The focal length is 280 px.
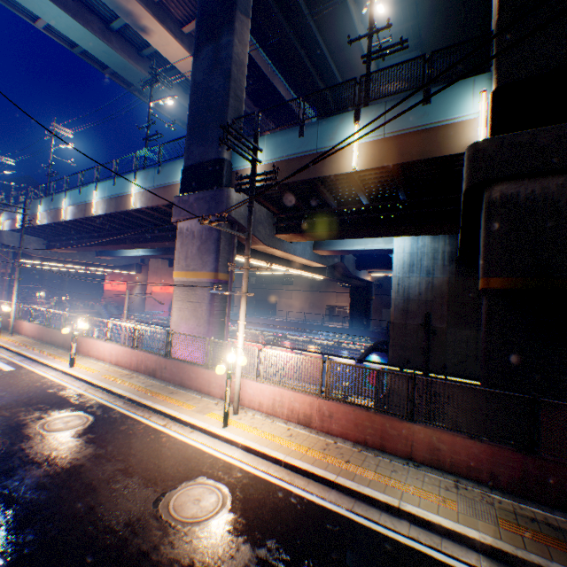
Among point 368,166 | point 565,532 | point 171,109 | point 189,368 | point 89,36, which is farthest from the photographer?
point 171,109

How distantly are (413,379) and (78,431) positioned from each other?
973 centimetres

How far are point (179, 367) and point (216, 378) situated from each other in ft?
7.16

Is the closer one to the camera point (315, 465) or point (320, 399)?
point (315, 465)

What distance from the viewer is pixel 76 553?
455 centimetres

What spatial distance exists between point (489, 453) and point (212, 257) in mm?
12296

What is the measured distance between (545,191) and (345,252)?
45.6ft

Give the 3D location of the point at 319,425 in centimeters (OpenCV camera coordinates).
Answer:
(112, 443, 884)

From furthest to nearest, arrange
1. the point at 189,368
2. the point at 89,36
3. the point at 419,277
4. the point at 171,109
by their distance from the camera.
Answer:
the point at 171,109 > the point at 89,36 > the point at 419,277 > the point at 189,368

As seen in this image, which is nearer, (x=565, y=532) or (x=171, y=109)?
(x=565, y=532)

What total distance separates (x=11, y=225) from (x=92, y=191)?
54.8ft

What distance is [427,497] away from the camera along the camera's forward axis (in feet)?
20.1

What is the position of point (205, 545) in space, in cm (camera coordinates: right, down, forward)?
(-134, 448, 486)

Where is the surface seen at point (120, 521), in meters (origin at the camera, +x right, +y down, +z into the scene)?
(-3.02, 4.39, 5.23)

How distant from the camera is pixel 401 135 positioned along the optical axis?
34.5 ft

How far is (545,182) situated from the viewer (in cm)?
775

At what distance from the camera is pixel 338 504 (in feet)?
19.8

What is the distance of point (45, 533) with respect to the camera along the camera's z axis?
487 cm

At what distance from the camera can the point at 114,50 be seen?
23000 mm

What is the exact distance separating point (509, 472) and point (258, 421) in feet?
21.8

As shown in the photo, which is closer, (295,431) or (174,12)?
(295,431)

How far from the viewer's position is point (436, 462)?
720 centimetres

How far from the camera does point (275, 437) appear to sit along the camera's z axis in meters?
8.33
